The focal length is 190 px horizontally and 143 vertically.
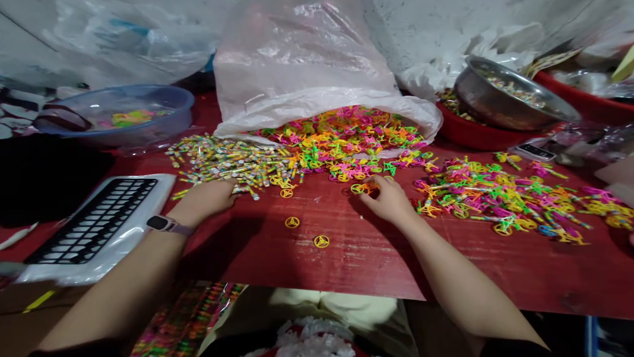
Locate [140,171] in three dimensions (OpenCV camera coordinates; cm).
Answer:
(-50.5, -2.9, 58.4)

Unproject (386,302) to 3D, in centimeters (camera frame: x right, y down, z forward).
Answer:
(14.9, 34.3, 39.8)

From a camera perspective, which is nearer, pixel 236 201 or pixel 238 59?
pixel 236 201

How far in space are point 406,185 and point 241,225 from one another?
42.1cm

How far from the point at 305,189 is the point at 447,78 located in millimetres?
814

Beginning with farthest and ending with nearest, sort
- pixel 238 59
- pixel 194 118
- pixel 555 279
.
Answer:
pixel 194 118
pixel 238 59
pixel 555 279

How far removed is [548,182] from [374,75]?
2.171 ft

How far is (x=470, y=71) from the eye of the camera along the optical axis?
406mm

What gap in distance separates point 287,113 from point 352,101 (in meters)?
0.15

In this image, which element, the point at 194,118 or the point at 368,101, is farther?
the point at 194,118

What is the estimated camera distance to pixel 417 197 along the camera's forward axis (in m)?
0.46

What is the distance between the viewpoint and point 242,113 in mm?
446

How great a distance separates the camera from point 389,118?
52.8 centimetres

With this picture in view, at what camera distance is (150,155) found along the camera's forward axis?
600 mm

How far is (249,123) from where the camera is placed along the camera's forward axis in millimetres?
464

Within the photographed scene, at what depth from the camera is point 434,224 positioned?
0.41m

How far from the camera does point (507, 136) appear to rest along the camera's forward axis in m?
0.48

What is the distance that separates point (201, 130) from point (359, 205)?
2.059 ft

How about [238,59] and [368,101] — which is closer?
[368,101]

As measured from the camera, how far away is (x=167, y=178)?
0.50 metres

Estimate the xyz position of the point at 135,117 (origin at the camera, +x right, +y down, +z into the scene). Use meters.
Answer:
(-0.651, -0.294, 0.718)

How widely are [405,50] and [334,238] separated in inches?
45.01

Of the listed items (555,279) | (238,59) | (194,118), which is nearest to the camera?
(555,279)
